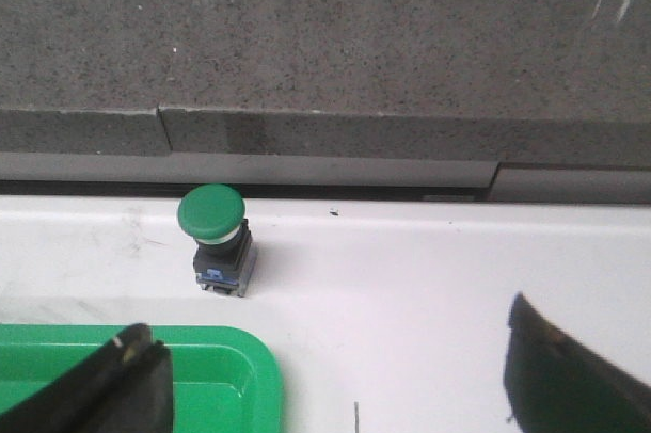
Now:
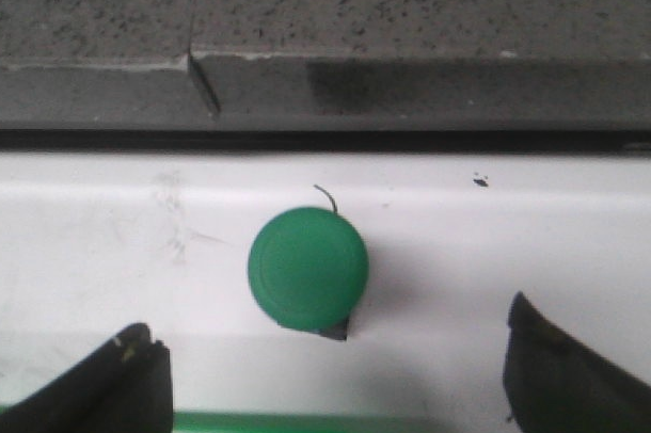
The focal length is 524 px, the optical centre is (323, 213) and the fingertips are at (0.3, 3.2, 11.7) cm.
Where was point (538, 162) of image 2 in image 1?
[370, 203]
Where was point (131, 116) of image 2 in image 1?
[120, 150]
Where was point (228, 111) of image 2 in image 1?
[176, 149]
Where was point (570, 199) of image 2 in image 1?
[389, 223]
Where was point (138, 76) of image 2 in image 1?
[129, 117]
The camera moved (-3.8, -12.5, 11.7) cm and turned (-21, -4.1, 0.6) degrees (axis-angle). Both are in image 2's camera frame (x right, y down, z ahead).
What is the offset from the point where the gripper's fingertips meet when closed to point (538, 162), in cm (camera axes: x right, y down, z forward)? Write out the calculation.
Match in image 1: (370, 203)
Lens distortion: small
With the camera's turn undone = (370, 203) rotated by (21, 4.1, -0.6) degrees = (413, -2)
Shift in y = -2 - 162 = -164 px
Pixels from centre = -2 - 213 = -215 px
Depth = (focal length * move down - pixels from centre * move ahead) / shift = (524 * (-12.5) - (-215) * 11.7) / (-164) = (-6550 - (-2515.5)) / (-164) = -4034.5 / (-164) = 24.6 cm
Right of the camera = (x - centre x) * depth / focal length = (538 - 323) * 24.6 / 524 = 10.1 cm
Down from the camera = (y - centre y) * depth / focal length = (162 - 213) * 24.6 / 524 = -2.4 cm
From the fingertips = (right, down, depth) - fingertips = (10.1, -2.4, 24.6) - (0.3, 3.2, 11.7) = (9.8, -5.6, 12.9) cm
Between the fingers? no
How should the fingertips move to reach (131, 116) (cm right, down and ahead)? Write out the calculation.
Match in image 1: (120, 150)
Lens distortion: small
With the camera's turn undone = (120, 150) rotated by (21, 4.1, -0.6) degrees = (139, -57)
Shift in y = -57 - 116 = -173 px
Pixels from centre = -57 - 213 = -270 px
Depth = (focal length * move down - pixels from centre * move ahead) / shift = (524 * (-12.5) - (-270) * 11.7) / (-173) = (-6550 - (-3159)) / (-173) = -3391 / (-173) = 19.6 cm
Right of the camera = (x - centre x) * depth / focal length = (131 - 323) * 19.6 / 524 = -7.2 cm
Down from the camera = (y - centre y) * depth / focal length = (116 - 213) * 19.6 / 524 = -3.6 cm
From the fingertips = (right, down, depth) - fingertips = (-7.2, -3.6, 19.6) - (0.3, 3.2, 11.7) = (-7.5, -6.8, 7.9) cm
Between the fingers? no
